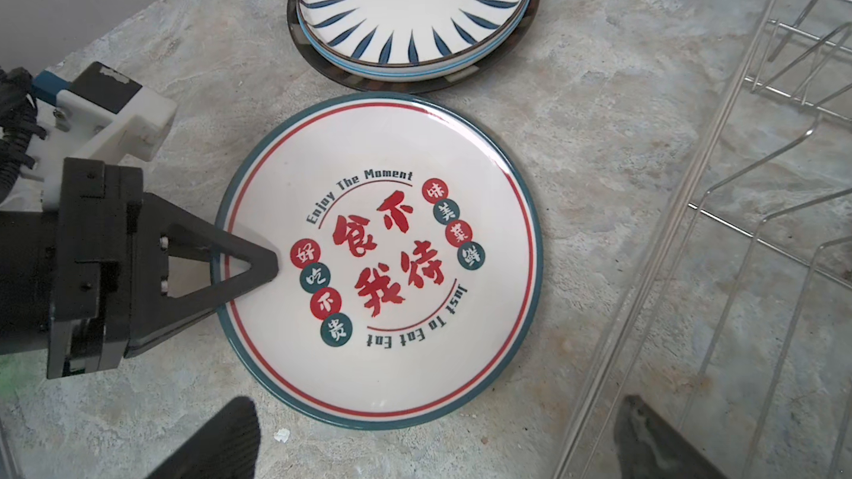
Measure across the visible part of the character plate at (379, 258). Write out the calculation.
Actual span ≈ 20.2 cm
Edge pixels: (376, 429), (388, 94)
Span in pixels = √((388 − 376)² + (429 − 94)²) = 335 px
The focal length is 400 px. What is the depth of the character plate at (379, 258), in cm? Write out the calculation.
Distance from the camera = focal length × actual span ÷ span in pixels = 400 × 20.2 ÷ 335 = 24.1 cm
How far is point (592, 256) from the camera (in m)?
0.259
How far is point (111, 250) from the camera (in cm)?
16.3
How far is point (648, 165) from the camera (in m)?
0.284
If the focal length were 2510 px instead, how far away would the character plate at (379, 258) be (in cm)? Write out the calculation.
Distance from the camera = focal length × actual span ÷ span in pixels = 2510 × 20.2 ÷ 335 = 151.3 cm
